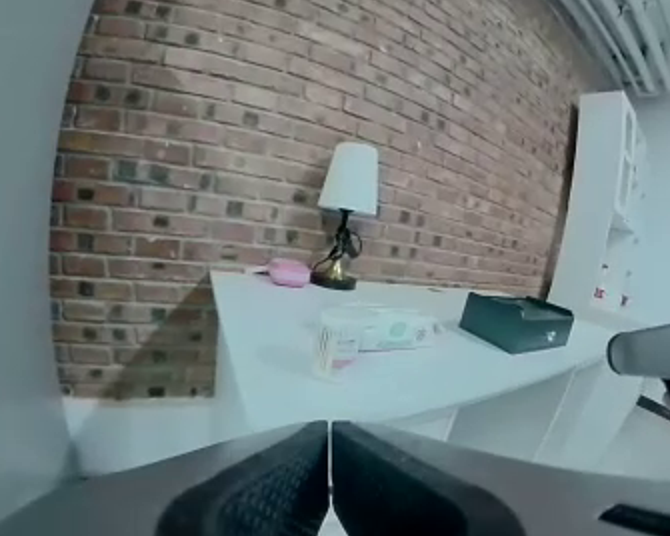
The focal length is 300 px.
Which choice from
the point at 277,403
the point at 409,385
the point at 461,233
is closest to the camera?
the point at 277,403

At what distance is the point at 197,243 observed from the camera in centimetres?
78.3

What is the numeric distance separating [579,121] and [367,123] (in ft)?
5.098

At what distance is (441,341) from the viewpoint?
55.9 cm

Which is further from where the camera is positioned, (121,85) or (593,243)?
(593,243)

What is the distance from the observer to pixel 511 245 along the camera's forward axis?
1.439 m

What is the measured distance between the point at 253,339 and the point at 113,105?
69.4 cm

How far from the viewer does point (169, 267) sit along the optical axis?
29.96 inches

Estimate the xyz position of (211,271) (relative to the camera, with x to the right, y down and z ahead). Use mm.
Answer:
(-347, 8, 815)

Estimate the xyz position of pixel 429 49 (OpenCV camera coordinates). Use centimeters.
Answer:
(35.5, -81.9, 97.8)

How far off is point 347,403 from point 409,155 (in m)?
0.940

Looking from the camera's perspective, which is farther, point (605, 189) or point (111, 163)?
point (605, 189)

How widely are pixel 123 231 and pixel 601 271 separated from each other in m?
2.351

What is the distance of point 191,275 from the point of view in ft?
2.600

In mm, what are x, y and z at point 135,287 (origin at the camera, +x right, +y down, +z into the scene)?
(-537, 50, 728)

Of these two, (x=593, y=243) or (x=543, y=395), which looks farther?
(x=593, y=243)

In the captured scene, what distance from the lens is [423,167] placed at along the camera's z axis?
1.074 m

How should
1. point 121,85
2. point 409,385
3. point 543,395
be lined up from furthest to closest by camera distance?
point 543,395 > point 121,85 > point 409,385

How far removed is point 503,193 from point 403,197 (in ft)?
2.035

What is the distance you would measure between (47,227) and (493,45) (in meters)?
1.753

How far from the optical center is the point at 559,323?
607 mm

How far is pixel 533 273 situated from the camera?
161.3cm

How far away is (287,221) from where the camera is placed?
2.913 ft
